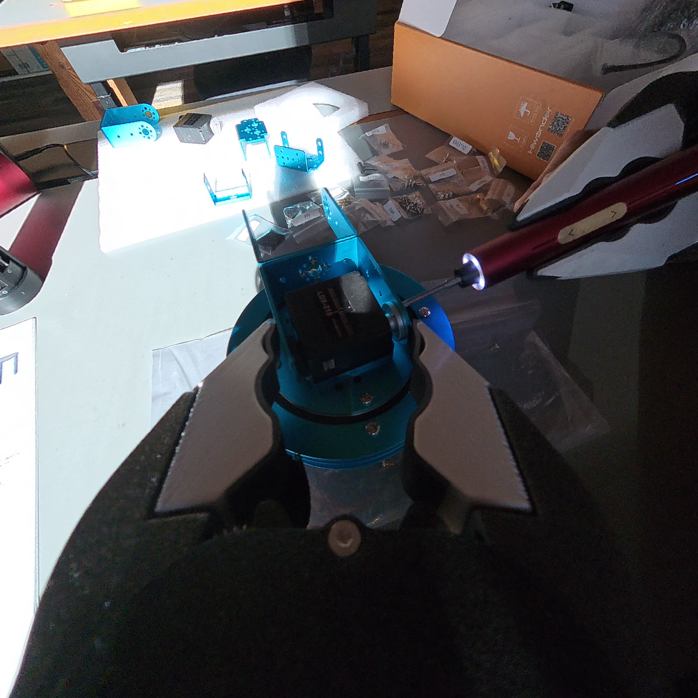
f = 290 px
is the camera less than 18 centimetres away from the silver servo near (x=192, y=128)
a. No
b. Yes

a

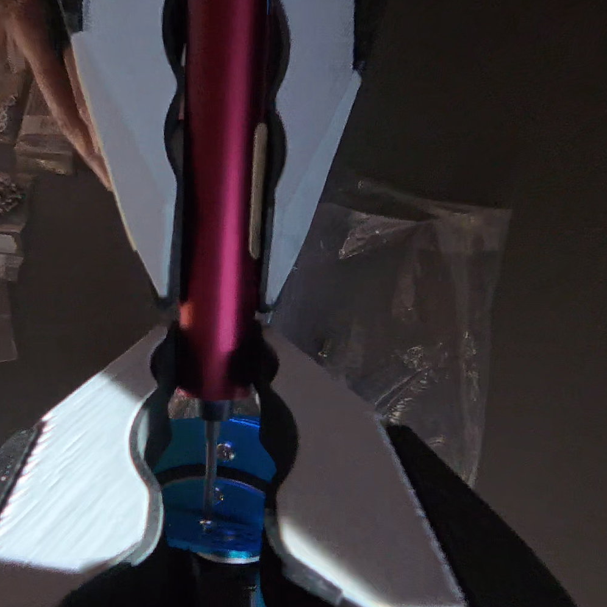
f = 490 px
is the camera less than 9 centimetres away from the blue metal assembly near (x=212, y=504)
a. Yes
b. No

b

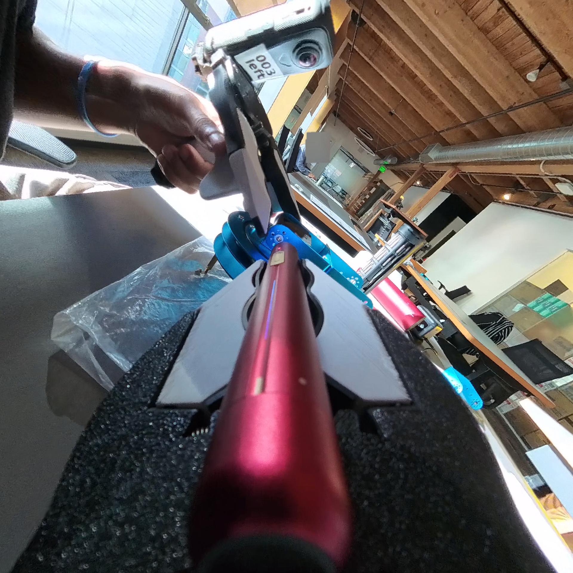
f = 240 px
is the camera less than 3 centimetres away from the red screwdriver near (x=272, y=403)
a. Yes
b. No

b

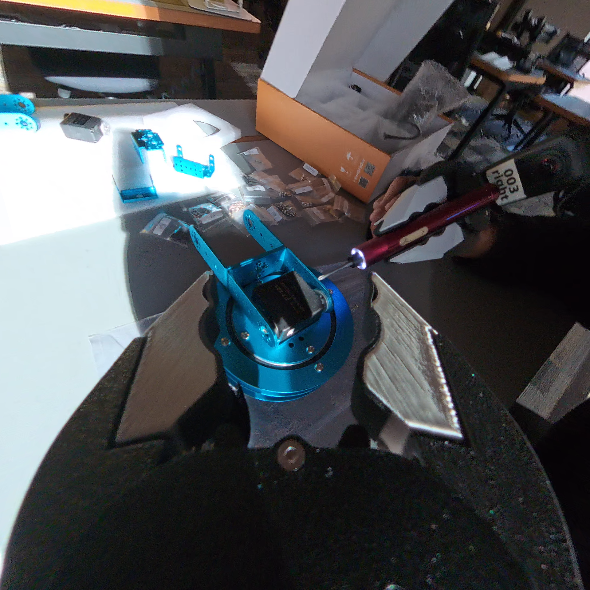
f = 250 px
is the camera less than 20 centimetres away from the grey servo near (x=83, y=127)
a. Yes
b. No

b

